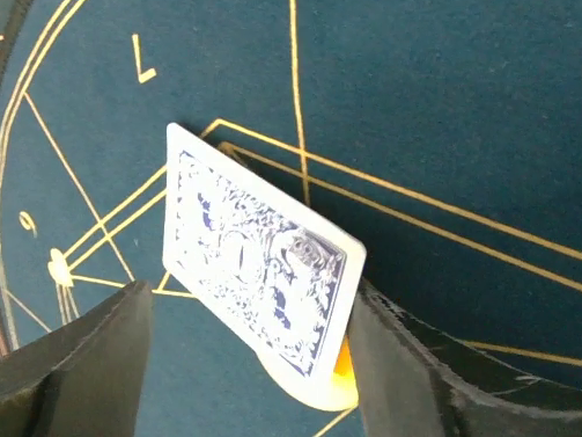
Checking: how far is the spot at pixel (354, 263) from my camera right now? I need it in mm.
Roughly 137 mm.
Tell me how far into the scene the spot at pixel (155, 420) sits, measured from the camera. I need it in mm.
Maybe 259 mm.
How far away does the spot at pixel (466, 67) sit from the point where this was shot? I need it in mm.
Roughly 113 mm.
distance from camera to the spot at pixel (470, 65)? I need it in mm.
I'd estimate 112 mm.
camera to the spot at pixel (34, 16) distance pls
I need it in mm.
The spot at pixel (34, 16) sits about 206 mm away.
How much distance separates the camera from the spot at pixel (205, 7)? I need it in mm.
It's roughly 150 mm from the lens.
